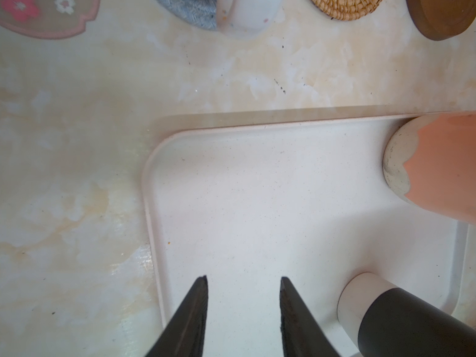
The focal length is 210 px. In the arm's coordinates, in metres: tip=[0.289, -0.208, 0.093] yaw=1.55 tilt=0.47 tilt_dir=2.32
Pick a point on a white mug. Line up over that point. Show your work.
White mug: pixel (248, 8)
Where the gripper would land: (211, 222)
Error right in the image ~ 0.000 m
Error up in the image ~ 0.106 m
Image right, in the arm's axes = (cos(yaw), sin(yaw)) = (cos(1.55), sin(1.55)) = (0.021, 1.000)
Image up, in the arm's axes = (-sin(yaw), cos(yaw)) = (-1.000, 0.021)
Move = error right * image right + error up * image up = 0.000 * (0.021, 1.000) + 0.106 * (-1.000, 0.021) = (-0.106, 0.002) m
Target = tip + move = (0.289, -0.208) + (-0.106, 0.002) = (0.183, -0.206) m
Distance to move = sqrt((-0.106)**2 + 0.002**2) = 0.106 m
Lined up before the move (within 0.02 m)? 0.106 >= 0.02, so no
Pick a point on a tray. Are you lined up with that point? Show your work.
Tray: pixel (270, 201)
Where the gripper would land: (211, 222)
Error right in the image ~ 0.053 m
Error up in the image ~ 0.011 m
Image right, in the arm's axes = (cos(yaw), sin(yaw)) = (cos(1.55), sin(1.55)) = (0.021, 1.000)
Image up, in the arm's axes = (-sin(yaw), cos(yaw)) = (-1.000, 0.021)
Move = error right * image right + error up * image up = 0.053 * (0.021, 1.000) + 0.011 * (-1.000, 0.021) = (-0.010, 0.053) m
Target = tip + move = (0.289, -0.208) + (-0.010, 0.053) = (0.279, -0.155) m
Distance to move = sqrt((-0.010)**2 + 0.053**2) = 0.054 m
Lined up (within 0.02 m)? 0.054 >= 0.02, so no
